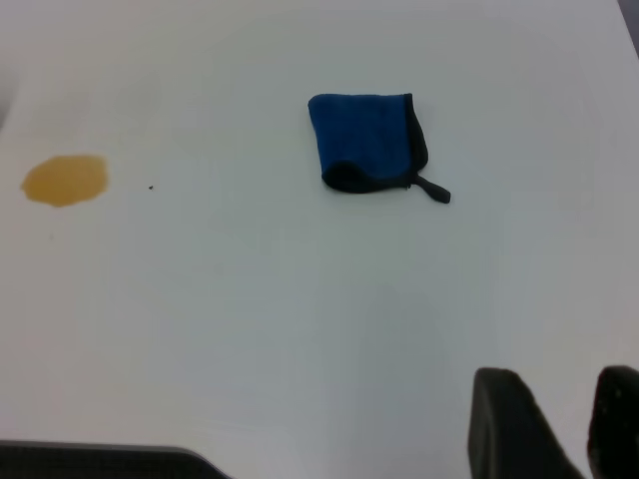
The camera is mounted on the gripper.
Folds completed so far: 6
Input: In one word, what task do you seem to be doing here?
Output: Folding
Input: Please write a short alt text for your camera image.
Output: A small dark blue cloth with black parts lies on a pale tabletop, with dark gripper fingers in the lower right corner.
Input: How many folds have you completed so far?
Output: I have completed 6 folds so far.
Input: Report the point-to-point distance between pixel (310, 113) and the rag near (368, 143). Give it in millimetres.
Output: Approximately 77 millimeters
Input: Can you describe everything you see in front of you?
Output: A pale, nearly bare tabletop fills most of the view, with a small piece of dark blue and black fabric lying near the top middle. A yellowish-brown oval patch and a tiny dark speck are at the left. Dark gripper fingers show at the bottom right, and another dark shape runs along the bottom left edge.
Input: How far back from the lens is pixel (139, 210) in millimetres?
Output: Approximately 580 millimeters
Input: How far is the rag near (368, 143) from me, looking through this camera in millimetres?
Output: Approximately 603 millimeters
